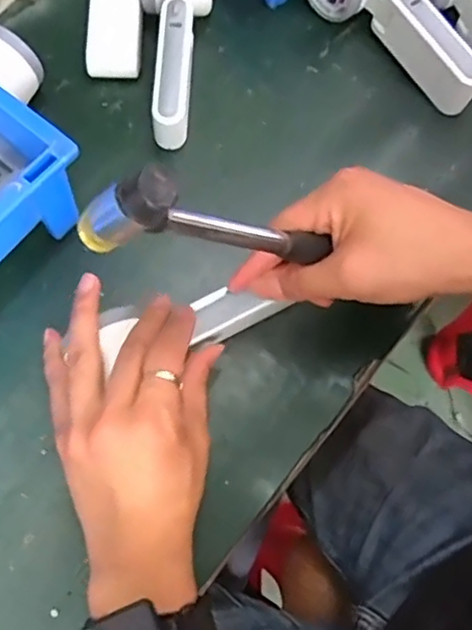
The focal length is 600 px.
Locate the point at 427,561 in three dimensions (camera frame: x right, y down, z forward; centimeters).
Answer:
(16.1, 20.8, 51.2)

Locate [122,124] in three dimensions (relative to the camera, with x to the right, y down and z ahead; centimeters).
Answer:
(-8.8, -14.7, 46.5)

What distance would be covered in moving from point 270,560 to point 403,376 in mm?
529

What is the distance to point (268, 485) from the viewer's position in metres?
0.391

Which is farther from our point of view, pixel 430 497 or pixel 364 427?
pixel 364 427

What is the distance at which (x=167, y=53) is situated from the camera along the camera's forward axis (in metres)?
0.438

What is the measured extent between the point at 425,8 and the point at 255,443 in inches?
13.16

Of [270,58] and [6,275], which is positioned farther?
[270,58]

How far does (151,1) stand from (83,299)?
0.266 m

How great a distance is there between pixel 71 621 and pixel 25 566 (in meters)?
0.044

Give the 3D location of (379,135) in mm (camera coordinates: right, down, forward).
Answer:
(110, -138, 474)

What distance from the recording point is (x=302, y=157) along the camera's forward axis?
466mm

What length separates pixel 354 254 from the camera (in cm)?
32.9

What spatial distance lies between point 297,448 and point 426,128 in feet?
0.871

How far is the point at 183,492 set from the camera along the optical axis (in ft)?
1.046

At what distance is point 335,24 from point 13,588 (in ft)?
1.572

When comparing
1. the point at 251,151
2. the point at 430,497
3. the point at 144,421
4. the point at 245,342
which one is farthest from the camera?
the point at 430,497

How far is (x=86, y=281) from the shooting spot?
1.162 feet

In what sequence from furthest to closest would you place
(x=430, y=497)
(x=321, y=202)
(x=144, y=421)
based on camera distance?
1. (x=430, y=497)
2. (x=321, y=202)
3. (x=144, y=421)

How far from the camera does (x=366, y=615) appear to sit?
1.622 ft

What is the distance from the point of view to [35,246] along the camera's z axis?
0.426 meters

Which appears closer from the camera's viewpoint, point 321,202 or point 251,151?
point 321,202

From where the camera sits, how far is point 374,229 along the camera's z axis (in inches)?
12.92
